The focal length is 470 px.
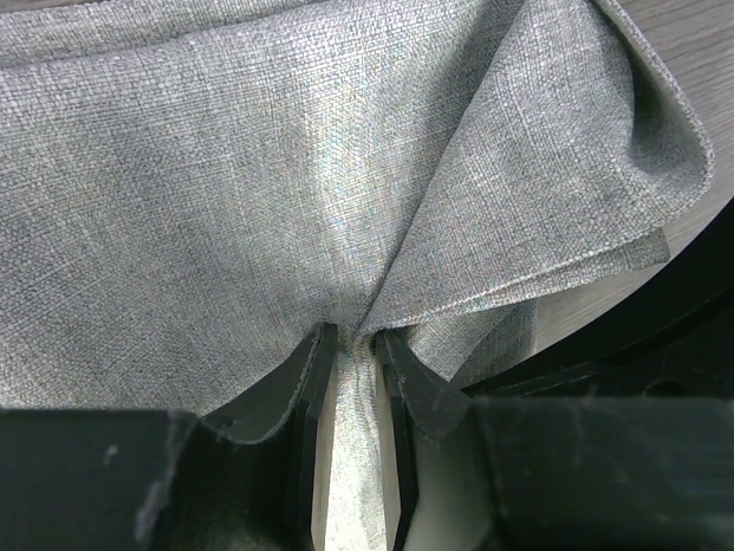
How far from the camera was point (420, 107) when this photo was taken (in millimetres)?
132

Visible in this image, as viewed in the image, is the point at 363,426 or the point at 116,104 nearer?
the point at 116,104

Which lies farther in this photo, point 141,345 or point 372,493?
point 372,493

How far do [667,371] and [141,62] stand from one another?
136 millimetres

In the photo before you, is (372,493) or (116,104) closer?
(116,104)

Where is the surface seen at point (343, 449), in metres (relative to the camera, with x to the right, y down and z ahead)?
(-0.008, 0.061, 0.162)

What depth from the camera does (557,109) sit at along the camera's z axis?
12.4 cm

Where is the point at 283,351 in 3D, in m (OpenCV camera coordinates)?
(-0.025, 0.023, 0.139)

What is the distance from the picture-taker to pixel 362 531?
0.18m

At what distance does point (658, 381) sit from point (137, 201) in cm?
12.9

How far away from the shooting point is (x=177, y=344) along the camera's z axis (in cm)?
12.4

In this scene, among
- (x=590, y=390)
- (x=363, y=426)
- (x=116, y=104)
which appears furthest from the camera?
(x=363, y=426)

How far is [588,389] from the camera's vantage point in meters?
0.12

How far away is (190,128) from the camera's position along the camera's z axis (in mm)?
106

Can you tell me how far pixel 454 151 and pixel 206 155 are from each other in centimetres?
6.7

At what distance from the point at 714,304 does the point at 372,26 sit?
0.10m

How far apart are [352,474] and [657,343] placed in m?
0.11

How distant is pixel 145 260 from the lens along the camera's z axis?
0.376 ft

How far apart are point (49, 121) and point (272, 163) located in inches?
1.89

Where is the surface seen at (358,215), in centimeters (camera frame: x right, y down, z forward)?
(-0.2, -1.7, 13.4)

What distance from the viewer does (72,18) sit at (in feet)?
0.30

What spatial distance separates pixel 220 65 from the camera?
4.11 inches

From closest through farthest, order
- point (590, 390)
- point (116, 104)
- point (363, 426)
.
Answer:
point (116, 104), point (590, 390), point (363, 426)
